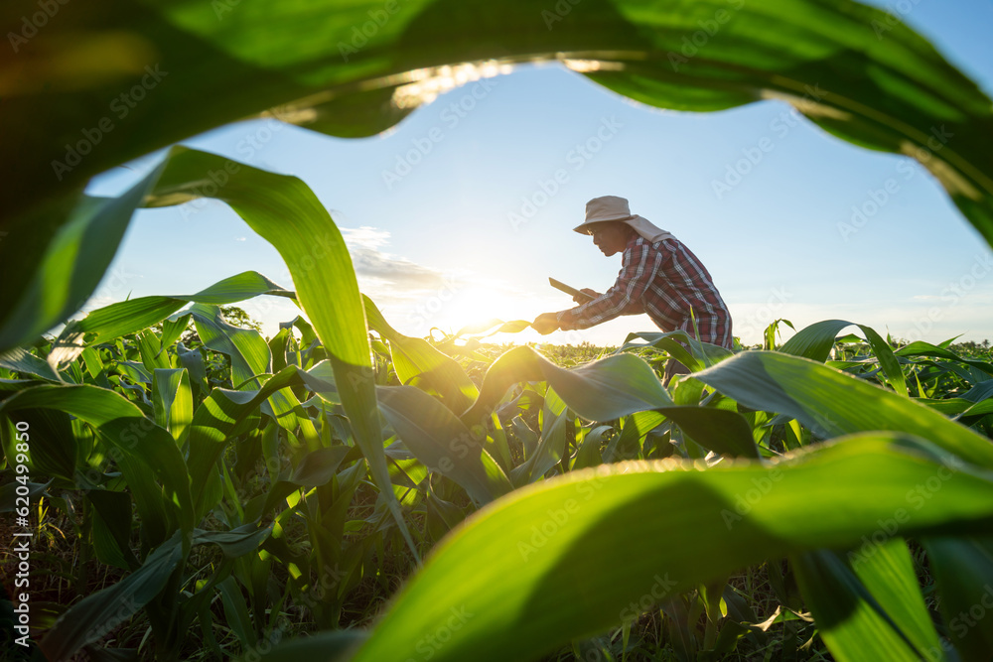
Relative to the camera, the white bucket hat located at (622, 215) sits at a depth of 118.3 inches.
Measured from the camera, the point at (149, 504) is 34.4 inches away.
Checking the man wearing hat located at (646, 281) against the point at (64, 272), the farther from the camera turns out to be the man wearing hat located at (646, 281).
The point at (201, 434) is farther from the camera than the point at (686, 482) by 11.1 inches.
